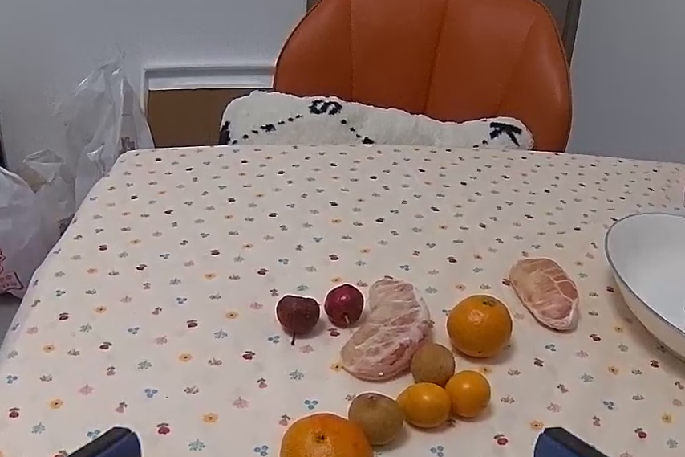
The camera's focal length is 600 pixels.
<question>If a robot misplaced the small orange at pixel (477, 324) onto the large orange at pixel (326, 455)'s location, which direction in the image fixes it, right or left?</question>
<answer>right</answer>
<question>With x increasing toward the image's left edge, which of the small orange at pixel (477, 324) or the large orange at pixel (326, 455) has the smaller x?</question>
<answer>the small orange</answer>
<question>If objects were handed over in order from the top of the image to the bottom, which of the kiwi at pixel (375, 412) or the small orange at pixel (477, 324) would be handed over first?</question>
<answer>the small orange</answer>
